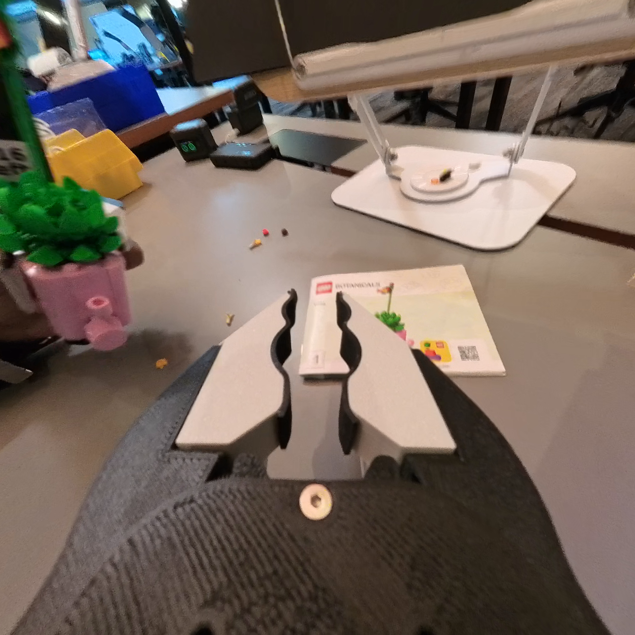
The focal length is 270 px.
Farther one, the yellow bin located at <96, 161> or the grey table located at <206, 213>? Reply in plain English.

Given the yellow bin located at <96, 161> and the grey table located at <206, 213>, the farther one from the lens is the yellow bin.

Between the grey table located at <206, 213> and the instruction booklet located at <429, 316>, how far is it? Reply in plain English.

The distance separating the instruction booklet located at <429, 316> and the grey table located at <206, 213> is roughly 37.4 centimetres.

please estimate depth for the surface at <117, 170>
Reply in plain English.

The distance from the camera to the surface at <117, 170> is 51.7 centimetres.

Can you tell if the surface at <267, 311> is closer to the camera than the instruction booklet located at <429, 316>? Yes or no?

Yes

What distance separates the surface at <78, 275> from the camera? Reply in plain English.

The surface at <78, 275> sits 12.2 centimetres from the camera.

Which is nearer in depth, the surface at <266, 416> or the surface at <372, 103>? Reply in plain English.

Comparing the surface at <266, 416> with the surface at <372, 103>, the nearer to the camera is the surface at <266, 416>.

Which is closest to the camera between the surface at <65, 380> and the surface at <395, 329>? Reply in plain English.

Of the surface at <65, 380> and the surface at <395, 329>, the camera is closer to the surface at <395, 329>.

